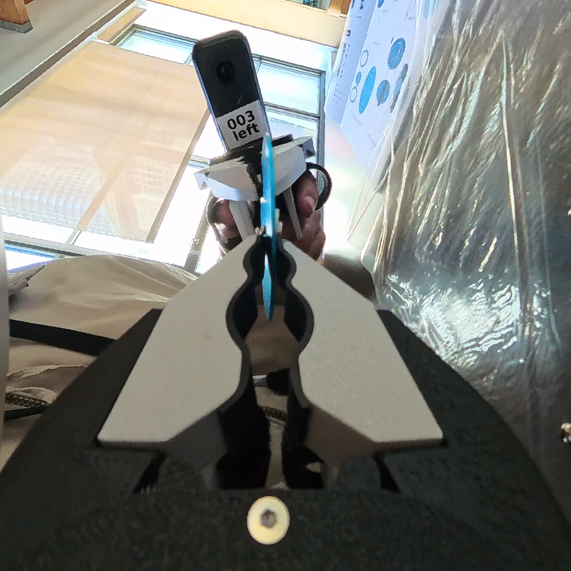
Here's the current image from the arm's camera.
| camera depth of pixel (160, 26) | 413.1 cm |
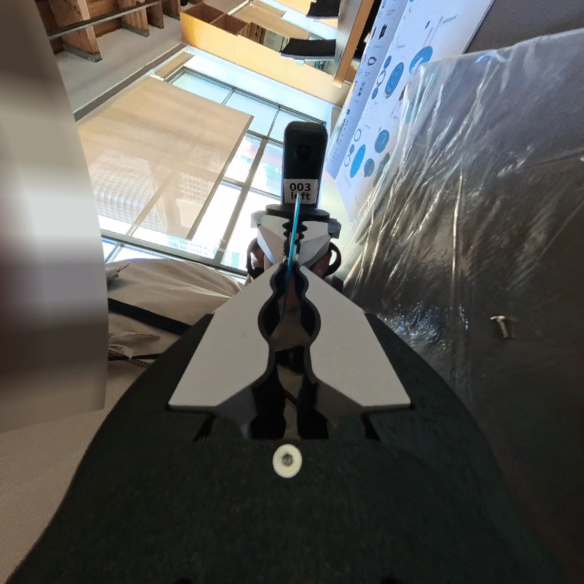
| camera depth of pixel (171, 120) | 276.5 cm |
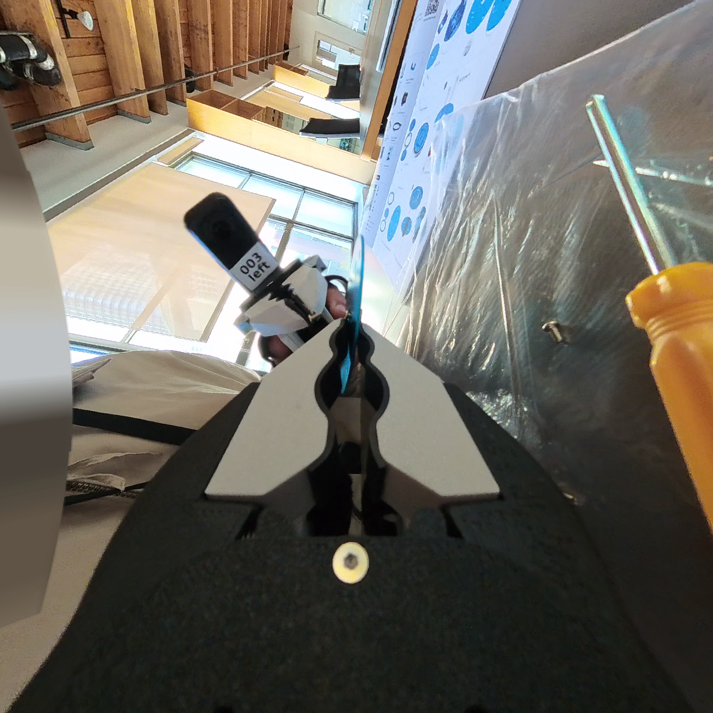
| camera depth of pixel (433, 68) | 30.0 cm |
